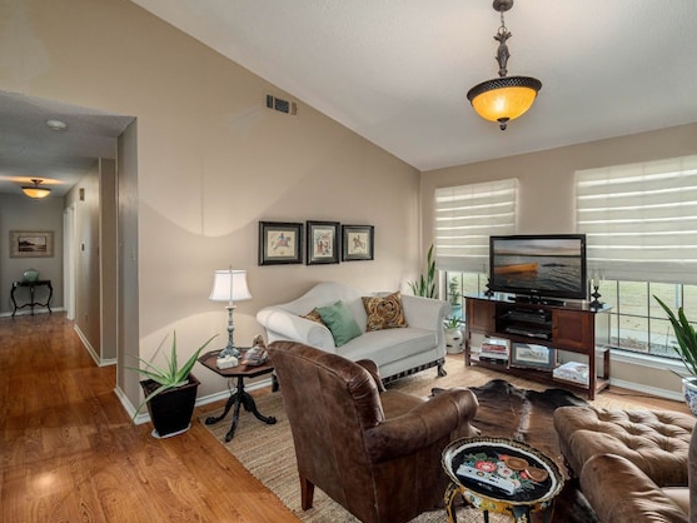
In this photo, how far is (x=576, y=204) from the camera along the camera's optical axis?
3.96 metres

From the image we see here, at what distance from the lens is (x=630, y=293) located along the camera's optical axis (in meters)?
3.75

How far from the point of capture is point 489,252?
4.39 meters

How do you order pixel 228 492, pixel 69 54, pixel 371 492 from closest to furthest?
pixel 371 492, pixel 228 492, pixel 69 54

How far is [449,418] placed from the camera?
176 cm

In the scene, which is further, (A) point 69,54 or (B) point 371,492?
(A) point 69,54

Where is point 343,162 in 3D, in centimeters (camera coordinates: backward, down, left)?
(-462, -121, 5)

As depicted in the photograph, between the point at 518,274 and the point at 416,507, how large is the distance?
119 inches

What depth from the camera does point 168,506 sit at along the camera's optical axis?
2.19 m

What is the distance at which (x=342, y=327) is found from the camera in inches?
144

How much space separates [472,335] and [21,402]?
4.90m

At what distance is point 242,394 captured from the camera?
3.19m

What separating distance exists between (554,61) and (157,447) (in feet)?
13.7

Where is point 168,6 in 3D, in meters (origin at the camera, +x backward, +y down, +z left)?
(-3.14, -2.05, 1.44)

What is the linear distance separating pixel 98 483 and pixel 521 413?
3155mm

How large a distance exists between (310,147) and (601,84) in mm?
2816

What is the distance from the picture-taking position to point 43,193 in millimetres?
6641

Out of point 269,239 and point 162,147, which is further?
point 269,239

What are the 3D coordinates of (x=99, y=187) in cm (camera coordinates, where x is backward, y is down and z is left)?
(-460, -87, 290)

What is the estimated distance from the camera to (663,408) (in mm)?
3188

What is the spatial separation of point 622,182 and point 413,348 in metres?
2.66

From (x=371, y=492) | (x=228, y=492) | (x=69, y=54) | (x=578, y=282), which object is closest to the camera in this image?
(x=371, y=492)
